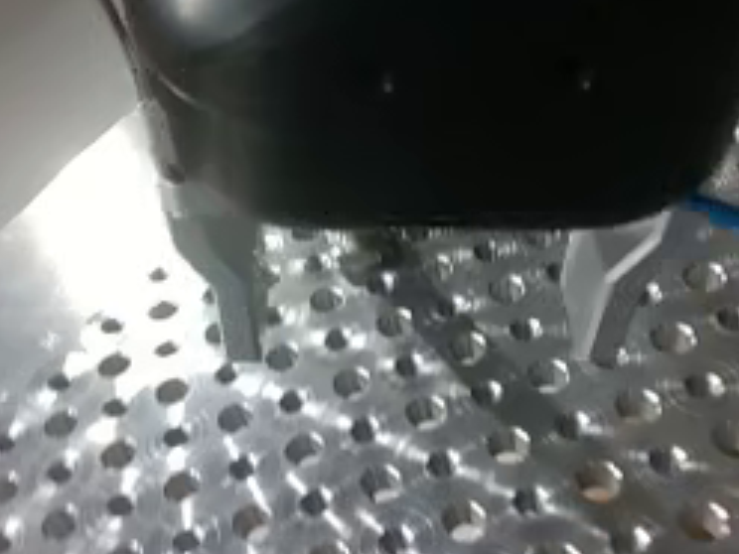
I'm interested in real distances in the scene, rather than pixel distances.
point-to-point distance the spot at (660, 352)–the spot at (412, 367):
0.055 m
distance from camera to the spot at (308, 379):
0.212 m
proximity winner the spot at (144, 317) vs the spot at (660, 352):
the spot at (660, 352)
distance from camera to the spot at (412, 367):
0.209 m
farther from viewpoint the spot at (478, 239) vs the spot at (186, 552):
the spot at (478, 239)
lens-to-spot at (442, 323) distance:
0.216 m
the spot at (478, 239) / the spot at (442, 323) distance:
0.028 m
